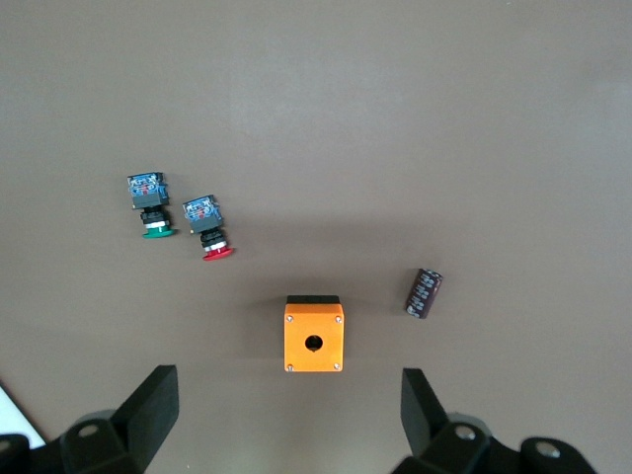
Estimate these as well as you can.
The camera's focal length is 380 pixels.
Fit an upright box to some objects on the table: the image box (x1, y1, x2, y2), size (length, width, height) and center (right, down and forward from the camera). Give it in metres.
orange box: [284, 296, 345, 372], [0.078, 0.072, 0.063], [-0.003, 0.119, 0.497] m
black cylindrical capacitor: [405, 269, 443, 319], [0.065, 0.027, 0.028], [0.142, 0.074, 0.510] m

